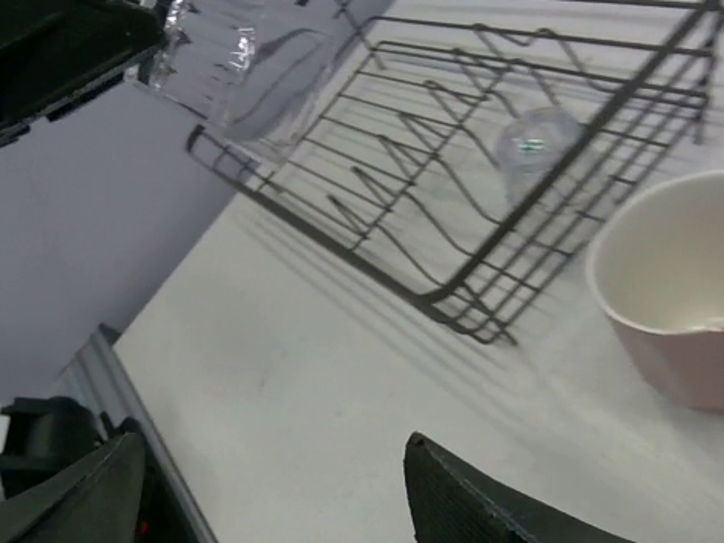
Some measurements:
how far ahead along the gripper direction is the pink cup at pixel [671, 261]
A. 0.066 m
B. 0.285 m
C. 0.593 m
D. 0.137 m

D. 0.137 m

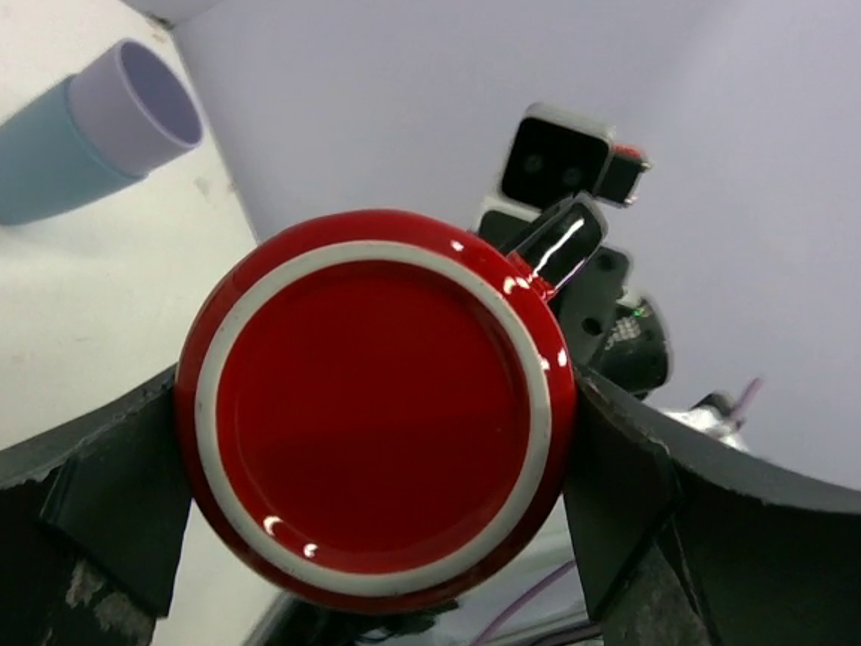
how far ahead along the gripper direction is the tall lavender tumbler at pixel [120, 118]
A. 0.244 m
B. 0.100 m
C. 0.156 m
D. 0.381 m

A. 0.244 m

